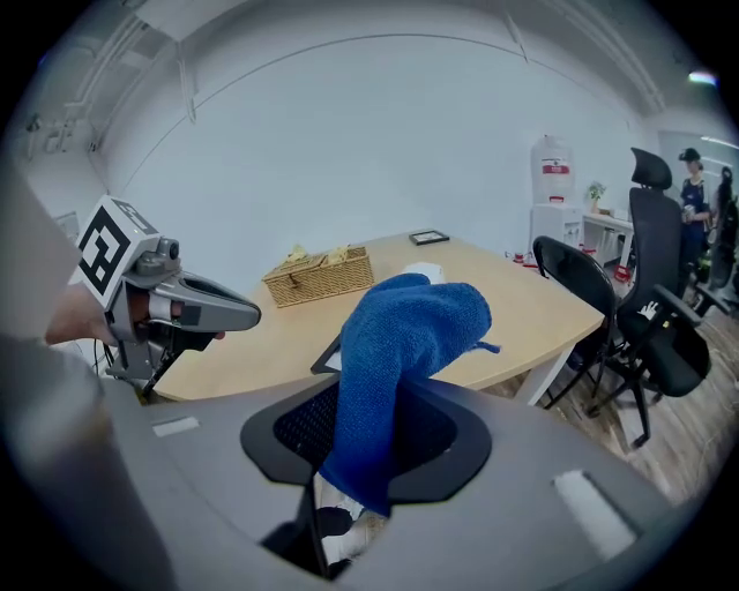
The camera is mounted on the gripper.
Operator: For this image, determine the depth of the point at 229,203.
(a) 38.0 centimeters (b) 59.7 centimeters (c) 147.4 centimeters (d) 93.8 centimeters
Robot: d
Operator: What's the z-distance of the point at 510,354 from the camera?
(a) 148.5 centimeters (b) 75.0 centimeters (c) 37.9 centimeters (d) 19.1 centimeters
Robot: d
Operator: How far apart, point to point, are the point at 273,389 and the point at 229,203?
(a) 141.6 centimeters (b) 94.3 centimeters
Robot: a
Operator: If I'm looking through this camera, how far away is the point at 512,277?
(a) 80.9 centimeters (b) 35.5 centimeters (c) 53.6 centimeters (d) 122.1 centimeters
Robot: b
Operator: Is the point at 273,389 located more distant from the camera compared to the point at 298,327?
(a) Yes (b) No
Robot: b
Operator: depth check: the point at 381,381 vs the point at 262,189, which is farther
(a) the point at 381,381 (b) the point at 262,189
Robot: b
